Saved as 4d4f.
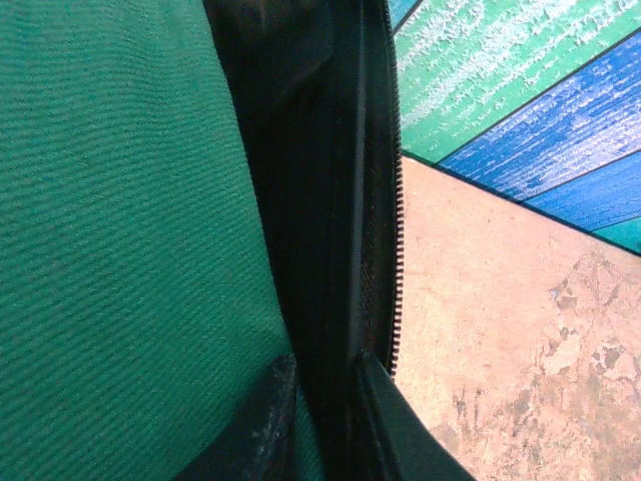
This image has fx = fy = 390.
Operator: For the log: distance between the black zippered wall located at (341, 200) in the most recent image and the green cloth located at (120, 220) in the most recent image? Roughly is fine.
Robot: 51 millimeters.
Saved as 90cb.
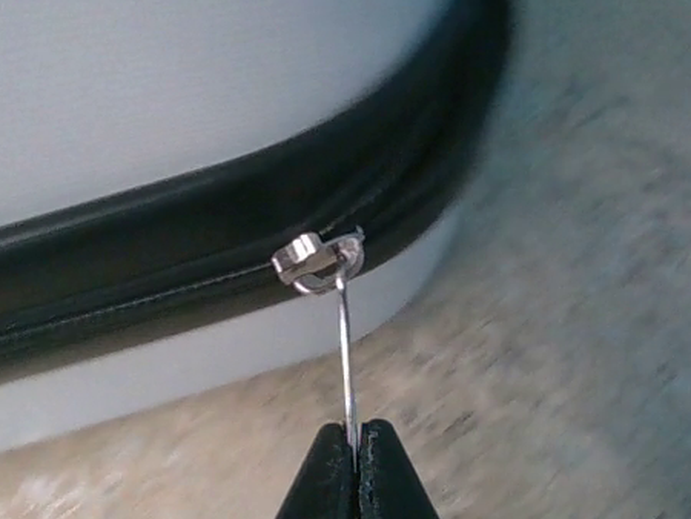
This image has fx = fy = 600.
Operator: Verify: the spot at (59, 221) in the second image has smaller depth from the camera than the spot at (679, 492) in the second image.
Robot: Yep.
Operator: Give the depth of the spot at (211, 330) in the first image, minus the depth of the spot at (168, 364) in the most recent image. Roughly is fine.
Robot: -73 millimeters.
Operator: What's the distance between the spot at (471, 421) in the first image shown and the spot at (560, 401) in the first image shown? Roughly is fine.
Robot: 86 millimeters.
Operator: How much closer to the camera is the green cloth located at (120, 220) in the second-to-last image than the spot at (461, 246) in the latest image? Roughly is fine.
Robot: 135 millimeters.
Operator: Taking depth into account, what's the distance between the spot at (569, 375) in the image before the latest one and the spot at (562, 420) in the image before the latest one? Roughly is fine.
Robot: 33 millimeters.
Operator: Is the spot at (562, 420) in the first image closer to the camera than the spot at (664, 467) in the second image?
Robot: Nope.
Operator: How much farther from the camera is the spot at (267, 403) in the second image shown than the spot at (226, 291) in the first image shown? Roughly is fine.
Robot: 106 millimeters.
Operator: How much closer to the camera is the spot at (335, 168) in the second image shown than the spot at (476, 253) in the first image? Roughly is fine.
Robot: 161 millimeters.
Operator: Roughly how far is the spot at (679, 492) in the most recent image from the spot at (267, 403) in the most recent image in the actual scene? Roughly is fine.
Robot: 123 millimeters.
